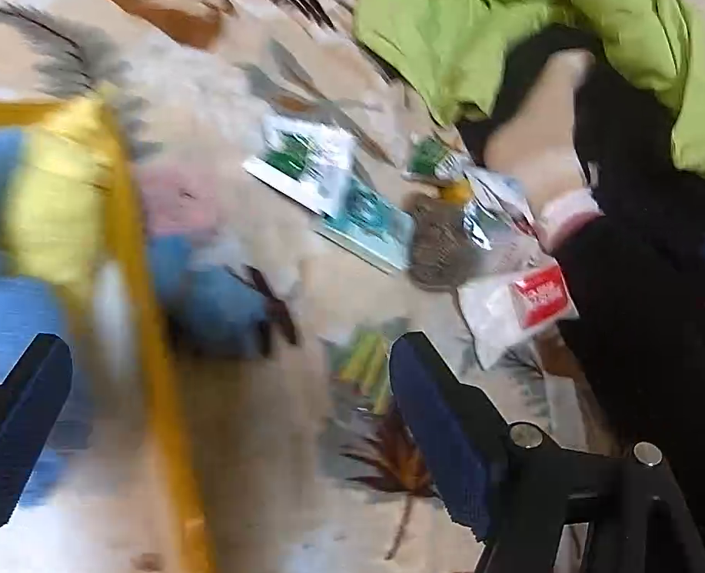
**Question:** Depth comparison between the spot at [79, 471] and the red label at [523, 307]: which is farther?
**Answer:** The red label at [523, 307], I'd say.

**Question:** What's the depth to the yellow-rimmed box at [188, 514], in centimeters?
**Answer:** The camera is 16.0 cm from the yellow-rimmed box at [188, 514].

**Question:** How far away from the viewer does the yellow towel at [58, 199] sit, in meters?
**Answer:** The camera is 0.167 m from the yellow towel at [58, 199].

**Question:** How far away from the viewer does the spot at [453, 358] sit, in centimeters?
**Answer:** The camera is 34.3 cm from the spot at [453, 358].

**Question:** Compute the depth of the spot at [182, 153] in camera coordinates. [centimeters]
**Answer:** The camera is 27.7 cm from the spot at [182, 153].

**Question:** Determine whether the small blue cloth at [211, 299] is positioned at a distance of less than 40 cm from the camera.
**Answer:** yes

